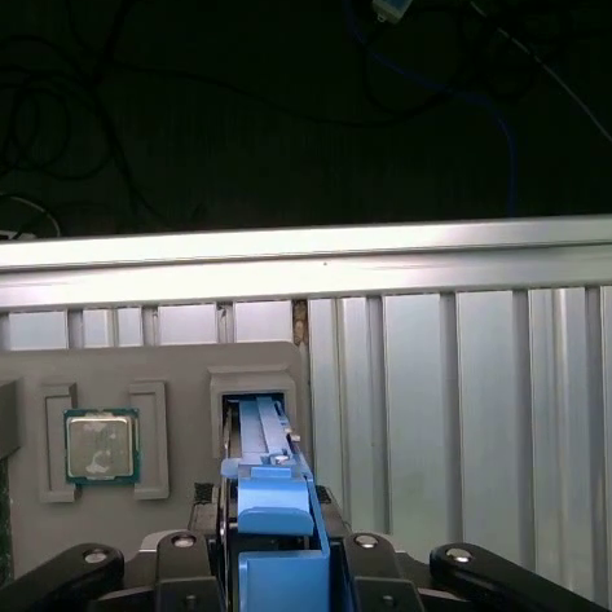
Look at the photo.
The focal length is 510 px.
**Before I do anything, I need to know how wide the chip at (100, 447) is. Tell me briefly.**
The chip at (100, 447) measures 3.7 cm across.

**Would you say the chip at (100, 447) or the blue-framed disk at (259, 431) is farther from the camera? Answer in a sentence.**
Of the chip at (100, 447) and the blue-framed disk at (259, 431), the one sitting further away is the chip.

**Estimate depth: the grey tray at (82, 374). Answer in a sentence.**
From the viewpoint of this photo, the grey tray at (82, 374) is 26.3 cm away.

